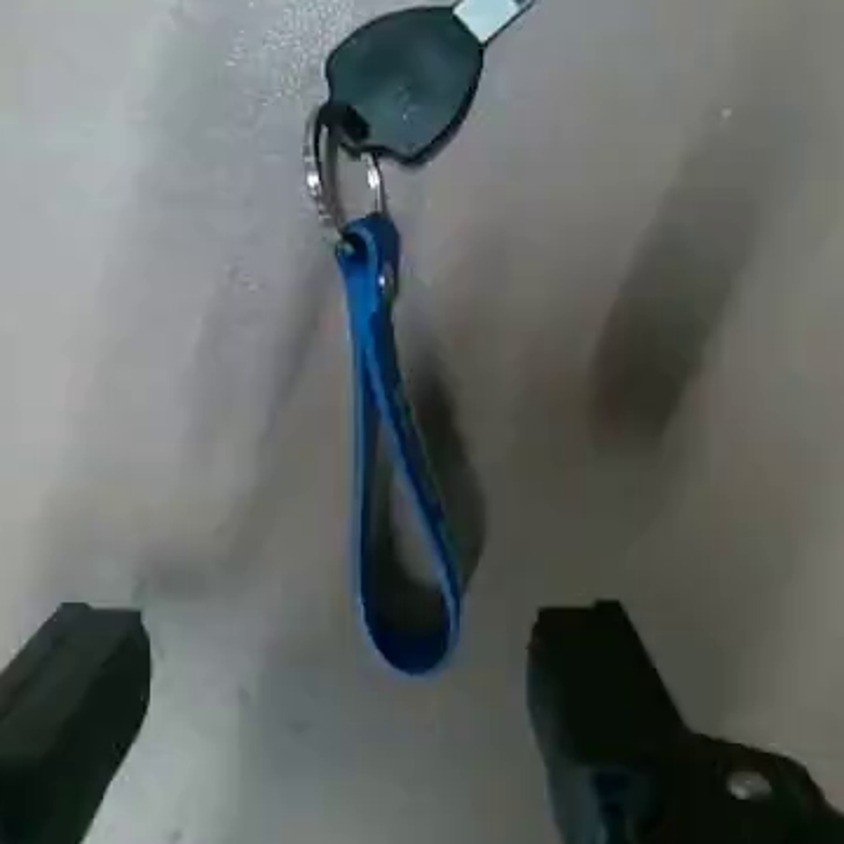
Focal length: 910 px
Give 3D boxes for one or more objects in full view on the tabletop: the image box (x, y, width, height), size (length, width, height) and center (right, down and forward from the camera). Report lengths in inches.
1. key with blue strap: [305, 113, 157, 562], [4.7, 0.9, 0.7], [-0.3, -0.1, 7.4] in

